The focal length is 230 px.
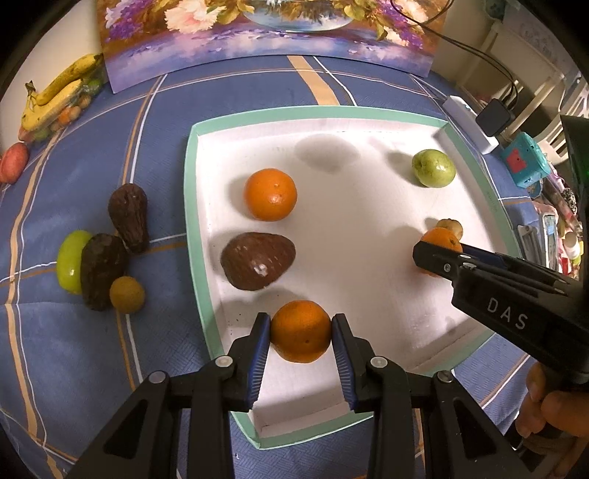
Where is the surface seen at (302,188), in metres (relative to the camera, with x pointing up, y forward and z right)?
(0.055, 0.171, 0.004)

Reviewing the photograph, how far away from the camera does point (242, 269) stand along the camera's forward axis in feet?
0.388

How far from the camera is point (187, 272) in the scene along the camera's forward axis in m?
0.143

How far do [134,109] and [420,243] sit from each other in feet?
1.130

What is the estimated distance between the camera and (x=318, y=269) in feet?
0.505

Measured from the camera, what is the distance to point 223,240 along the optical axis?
15.1 cm

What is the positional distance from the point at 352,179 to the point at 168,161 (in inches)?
6.51

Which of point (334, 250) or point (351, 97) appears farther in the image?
point (351, 97)

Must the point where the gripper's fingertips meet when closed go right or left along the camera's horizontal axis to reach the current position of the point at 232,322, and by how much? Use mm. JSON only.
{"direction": "left", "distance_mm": 41}

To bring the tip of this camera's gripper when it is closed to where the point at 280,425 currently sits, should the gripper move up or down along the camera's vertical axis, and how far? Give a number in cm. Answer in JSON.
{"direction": "down", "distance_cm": 7.4}

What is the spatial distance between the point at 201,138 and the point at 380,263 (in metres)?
0.176

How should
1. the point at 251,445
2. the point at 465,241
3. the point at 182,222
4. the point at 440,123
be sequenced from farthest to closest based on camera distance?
the point at 440,123 → the point at 465,241 → the point at 182,222 → the point at 251,445

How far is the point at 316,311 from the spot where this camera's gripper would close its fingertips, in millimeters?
18

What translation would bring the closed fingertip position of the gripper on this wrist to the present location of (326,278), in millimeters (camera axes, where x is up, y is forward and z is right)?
(21, 22, 20)

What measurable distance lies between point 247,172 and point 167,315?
0.124 m

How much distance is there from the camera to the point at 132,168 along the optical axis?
0.159 metres

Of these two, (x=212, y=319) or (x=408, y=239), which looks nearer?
(x=212, y=319)

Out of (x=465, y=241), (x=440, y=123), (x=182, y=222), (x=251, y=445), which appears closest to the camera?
(x=251, y=445)

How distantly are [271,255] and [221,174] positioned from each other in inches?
3.63

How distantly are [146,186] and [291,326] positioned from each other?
0.166m

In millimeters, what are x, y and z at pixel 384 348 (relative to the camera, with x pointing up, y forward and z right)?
(-63, 144, 61)

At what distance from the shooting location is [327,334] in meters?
0.116

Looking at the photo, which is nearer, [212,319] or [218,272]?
[212,319]

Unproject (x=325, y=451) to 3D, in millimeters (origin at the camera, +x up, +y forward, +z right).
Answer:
(-136, 116, 20)

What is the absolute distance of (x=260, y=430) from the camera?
0.362 feet

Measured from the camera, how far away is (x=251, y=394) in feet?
0.220

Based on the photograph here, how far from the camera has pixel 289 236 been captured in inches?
6.22
